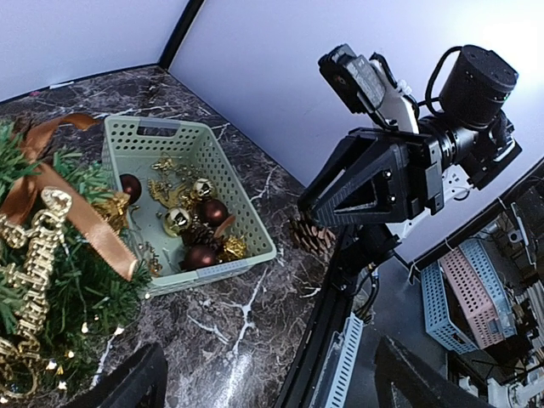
Is 'go left' good advice for getting the gripper to the brown ribbon bow at (18, 204), judging by the camera view?
Answer: yes
If a depth cutoff kept only the closer of the dark red ball at (131, 184) and the brown ribbon bow at (18, 204), would the dark red ball at (131, 184) be cut out?
Answer: yes
